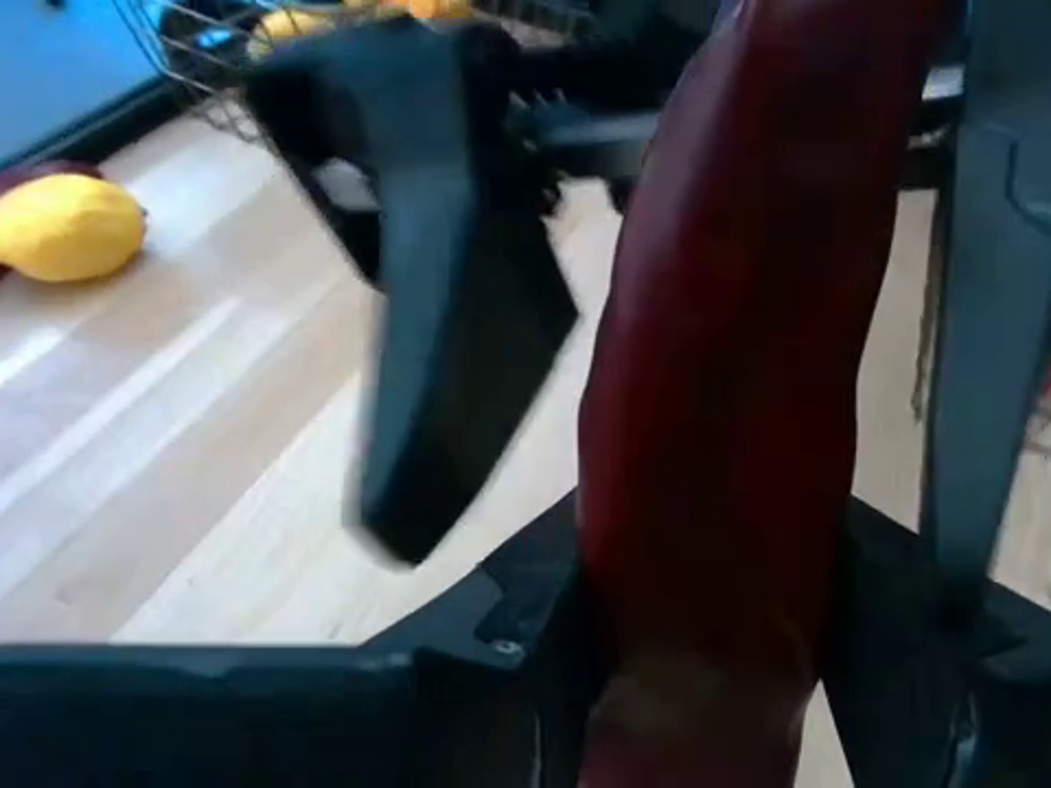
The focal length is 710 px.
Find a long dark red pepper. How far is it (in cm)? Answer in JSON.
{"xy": [738, 331], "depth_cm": 7.4}
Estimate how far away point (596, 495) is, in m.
0.08
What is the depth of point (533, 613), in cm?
6.6
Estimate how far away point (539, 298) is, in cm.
12.0
